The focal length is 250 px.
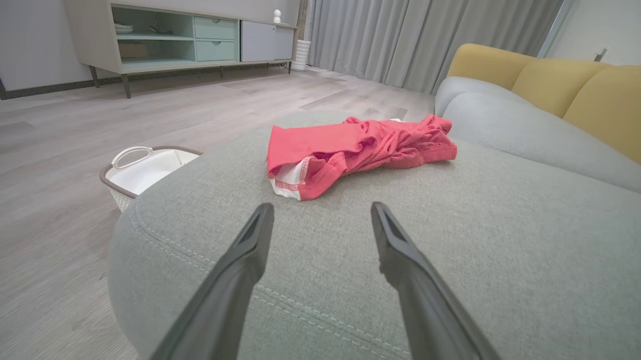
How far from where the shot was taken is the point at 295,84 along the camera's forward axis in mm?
2429

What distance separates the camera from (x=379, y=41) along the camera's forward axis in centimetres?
328.5

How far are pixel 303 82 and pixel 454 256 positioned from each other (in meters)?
2.680

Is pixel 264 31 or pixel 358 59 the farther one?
pixel 358 59

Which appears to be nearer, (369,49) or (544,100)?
(544,100)

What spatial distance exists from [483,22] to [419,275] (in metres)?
3.936

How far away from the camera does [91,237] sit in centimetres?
62.1

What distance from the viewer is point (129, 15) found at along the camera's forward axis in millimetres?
1406

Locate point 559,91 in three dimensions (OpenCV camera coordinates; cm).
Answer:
(147.1, -62.6, 143.3)

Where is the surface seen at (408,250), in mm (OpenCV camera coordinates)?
(29, 19, 80)

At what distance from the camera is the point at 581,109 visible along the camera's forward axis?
3.908 ft

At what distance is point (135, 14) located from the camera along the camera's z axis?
1437mm

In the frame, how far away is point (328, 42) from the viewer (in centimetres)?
353.1

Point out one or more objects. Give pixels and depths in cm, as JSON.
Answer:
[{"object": "floor", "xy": [64, 139], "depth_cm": 97.4}, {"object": "grey cushion", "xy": [450, 240], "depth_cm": 22.3}]

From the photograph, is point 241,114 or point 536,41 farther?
point 536,41

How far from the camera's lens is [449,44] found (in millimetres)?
3050

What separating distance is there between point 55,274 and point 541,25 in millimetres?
4284

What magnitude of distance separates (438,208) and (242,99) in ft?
5.915
